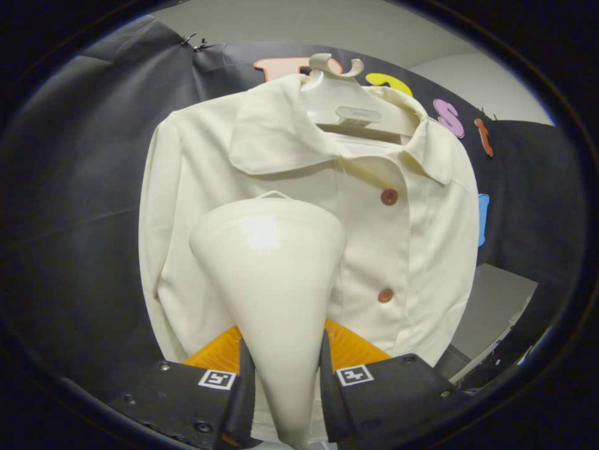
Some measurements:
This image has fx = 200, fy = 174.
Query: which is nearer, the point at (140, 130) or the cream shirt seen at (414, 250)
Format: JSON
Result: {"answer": "cream shirt seen at (414, 250)"}
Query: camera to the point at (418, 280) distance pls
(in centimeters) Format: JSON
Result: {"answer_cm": 17.4}
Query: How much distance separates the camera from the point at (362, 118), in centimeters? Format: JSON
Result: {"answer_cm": 15.1}
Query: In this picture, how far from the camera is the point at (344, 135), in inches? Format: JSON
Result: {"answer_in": 6.2}
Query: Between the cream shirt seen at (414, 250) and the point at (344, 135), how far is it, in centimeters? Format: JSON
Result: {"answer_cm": 13.9}
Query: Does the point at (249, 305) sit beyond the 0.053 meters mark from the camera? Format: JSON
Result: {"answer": true}
